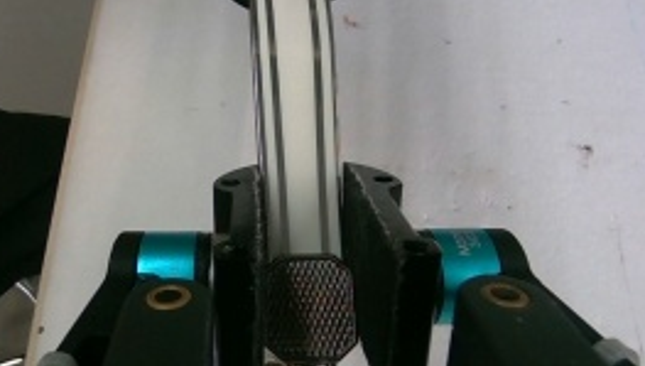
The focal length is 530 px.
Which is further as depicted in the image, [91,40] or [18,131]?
[18,131]

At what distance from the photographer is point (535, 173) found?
10.77 inches

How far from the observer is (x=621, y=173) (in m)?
0.276

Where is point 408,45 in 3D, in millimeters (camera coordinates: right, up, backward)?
(46, 75, -302)

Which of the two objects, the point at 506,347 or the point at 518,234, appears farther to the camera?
the point at 518,234

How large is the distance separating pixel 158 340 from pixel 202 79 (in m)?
0.242

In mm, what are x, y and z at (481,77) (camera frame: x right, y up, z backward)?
(82, 55, -295)

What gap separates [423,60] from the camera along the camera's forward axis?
0.299m

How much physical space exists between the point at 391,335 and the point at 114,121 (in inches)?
9.11

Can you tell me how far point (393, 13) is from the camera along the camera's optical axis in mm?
311

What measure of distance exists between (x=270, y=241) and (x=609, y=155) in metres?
0.232

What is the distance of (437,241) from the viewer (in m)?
0.088

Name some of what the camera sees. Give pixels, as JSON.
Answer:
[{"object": "band", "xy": [293, 82]}]

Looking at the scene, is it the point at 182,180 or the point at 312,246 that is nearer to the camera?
the point at 312,246

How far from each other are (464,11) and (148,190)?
20.1cm

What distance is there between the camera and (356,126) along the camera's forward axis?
27.9 cm

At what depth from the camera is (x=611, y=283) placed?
0.829 ft

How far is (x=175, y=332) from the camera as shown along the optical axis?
63 millimetres
